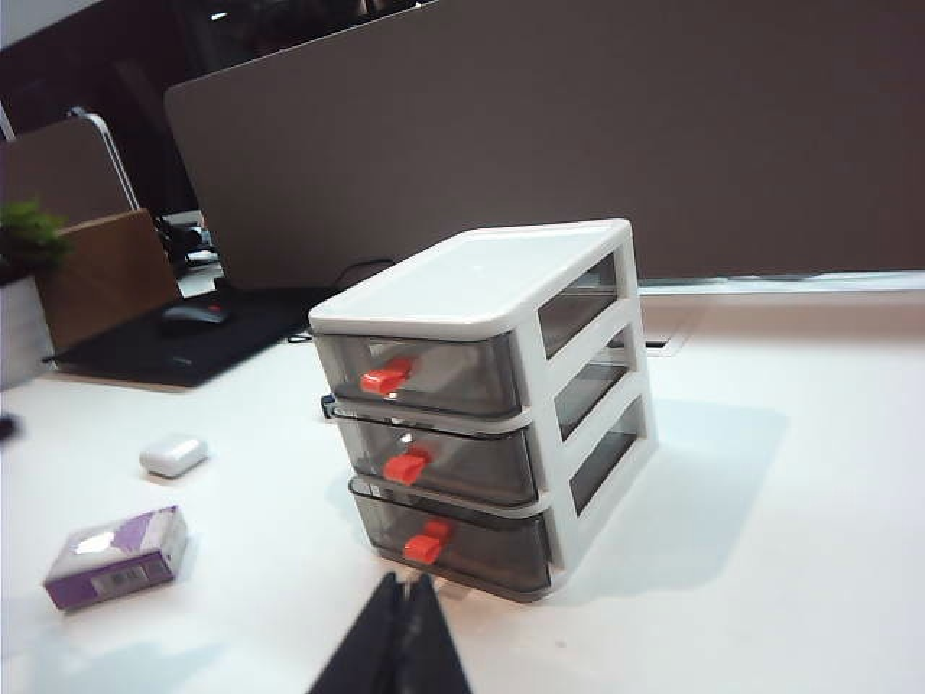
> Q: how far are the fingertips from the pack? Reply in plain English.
About 39.6 centimeters.
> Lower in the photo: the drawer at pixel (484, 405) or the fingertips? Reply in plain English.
In the photo, the fingertips appear lower than the drawer at pixel (484, 405).
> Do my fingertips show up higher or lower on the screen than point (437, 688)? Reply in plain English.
In the photo, the fingertips appear higher than point (437, 688).
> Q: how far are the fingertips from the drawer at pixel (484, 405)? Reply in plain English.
About 21.4 centimeters.
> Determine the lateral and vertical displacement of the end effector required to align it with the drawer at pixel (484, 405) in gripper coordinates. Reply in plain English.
Move 1.2 centimeters right and 10.4 centimeters down.
